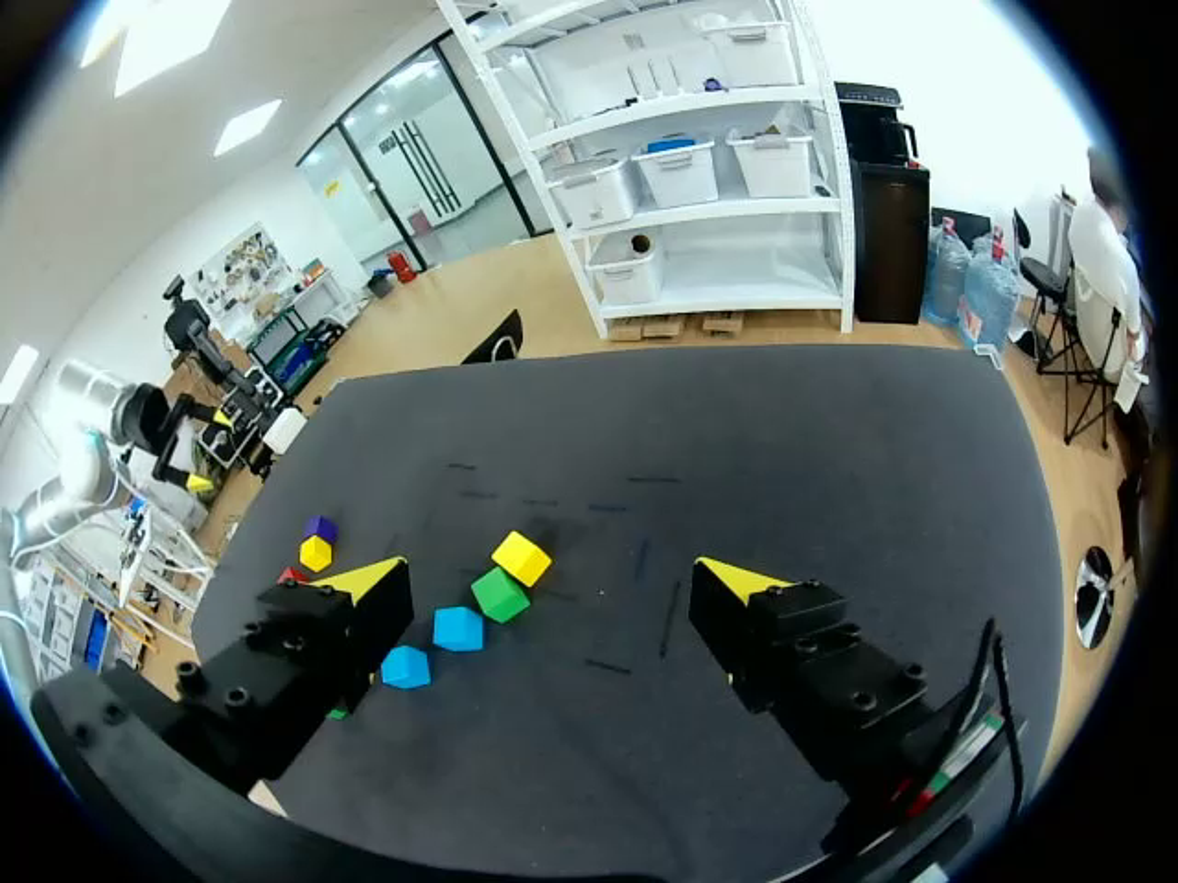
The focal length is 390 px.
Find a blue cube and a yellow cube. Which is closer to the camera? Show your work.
Blue cube: pixel (455, 624), depth ≈ 26.6 cm
Yellow cube: pixel (518, 552), depth ≈ 29.3 cm
Comparison: 26.6 < 29.3
Closer to the camera: blue cube
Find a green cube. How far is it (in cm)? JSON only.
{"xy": [501, 596], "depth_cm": 27.0}
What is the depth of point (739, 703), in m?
0.181
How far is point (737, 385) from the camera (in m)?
0.359
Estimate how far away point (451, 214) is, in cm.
373.9
